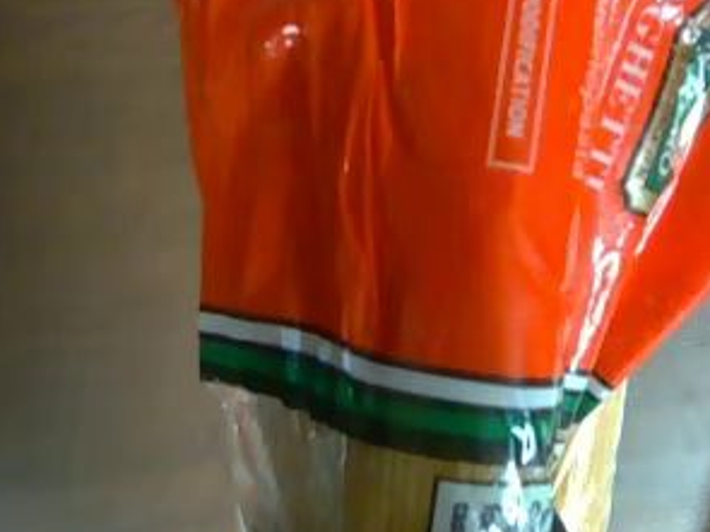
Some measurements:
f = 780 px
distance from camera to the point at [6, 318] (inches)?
Approximately 8.9 in.
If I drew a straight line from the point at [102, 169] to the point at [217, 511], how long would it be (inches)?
Estimated: 4.2 in.
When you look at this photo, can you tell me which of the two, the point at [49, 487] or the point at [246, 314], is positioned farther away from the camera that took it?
It's the point at [49, 487].
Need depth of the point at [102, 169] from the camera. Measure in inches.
I'd say 8.8 in.
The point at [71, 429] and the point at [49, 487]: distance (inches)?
The distance is about 0.7 in.
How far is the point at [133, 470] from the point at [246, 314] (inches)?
Best guess: 7.3 in.
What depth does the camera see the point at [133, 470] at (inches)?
I'd say 9.3 in.
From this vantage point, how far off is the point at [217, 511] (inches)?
Maybe 9.4 in.
